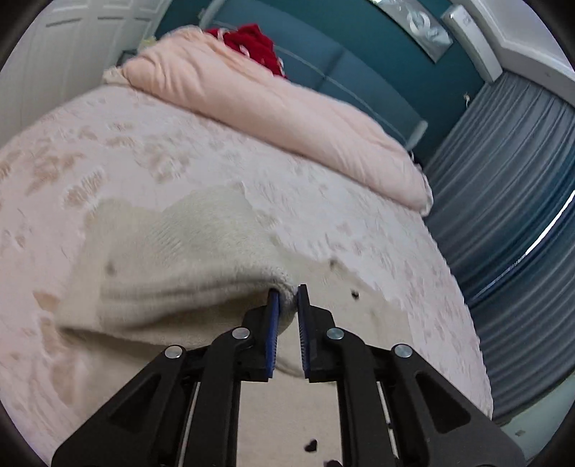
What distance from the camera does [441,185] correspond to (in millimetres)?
1657

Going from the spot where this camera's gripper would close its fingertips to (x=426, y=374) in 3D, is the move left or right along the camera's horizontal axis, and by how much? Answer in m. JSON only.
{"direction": "right", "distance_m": 0.043}

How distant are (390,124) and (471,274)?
1.350m

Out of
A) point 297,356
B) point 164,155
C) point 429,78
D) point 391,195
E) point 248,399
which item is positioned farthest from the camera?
point 429,78

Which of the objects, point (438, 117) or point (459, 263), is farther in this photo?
point (438, 117)

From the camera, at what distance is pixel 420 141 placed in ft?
5.619

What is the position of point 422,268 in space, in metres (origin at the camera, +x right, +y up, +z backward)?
(0.551, -0.146, -0.768)

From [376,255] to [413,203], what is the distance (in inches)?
34.91

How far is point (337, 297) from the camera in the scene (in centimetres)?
38.8

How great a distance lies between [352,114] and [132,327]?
1283 mm

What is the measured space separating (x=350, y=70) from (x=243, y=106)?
1.187m

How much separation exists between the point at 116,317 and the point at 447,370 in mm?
752

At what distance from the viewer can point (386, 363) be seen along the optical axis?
6.2 centimetres

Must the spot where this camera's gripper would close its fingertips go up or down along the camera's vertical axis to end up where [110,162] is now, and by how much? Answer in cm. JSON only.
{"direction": "up", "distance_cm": 16.0}

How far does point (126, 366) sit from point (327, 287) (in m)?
0.342

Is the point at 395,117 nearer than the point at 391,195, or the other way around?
the point at 391,195

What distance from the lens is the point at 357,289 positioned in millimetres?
437

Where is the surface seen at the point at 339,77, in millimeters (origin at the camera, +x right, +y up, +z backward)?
(377, 1113, -1267)

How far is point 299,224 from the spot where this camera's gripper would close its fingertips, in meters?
0.349

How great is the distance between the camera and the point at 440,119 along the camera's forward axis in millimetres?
1546

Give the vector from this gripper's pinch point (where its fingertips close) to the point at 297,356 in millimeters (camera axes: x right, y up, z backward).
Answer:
(14, -129, -128)

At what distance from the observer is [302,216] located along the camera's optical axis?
0.505 m

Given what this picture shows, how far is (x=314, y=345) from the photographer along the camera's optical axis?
2.79 inches

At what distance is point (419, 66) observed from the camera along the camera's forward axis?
1201 millimetres

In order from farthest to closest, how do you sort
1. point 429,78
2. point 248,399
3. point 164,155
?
1. point 429,78
2. point 164,155
3. point 248,399

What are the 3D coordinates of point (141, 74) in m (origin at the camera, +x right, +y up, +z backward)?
(-0.464, 0.504, -0.444)
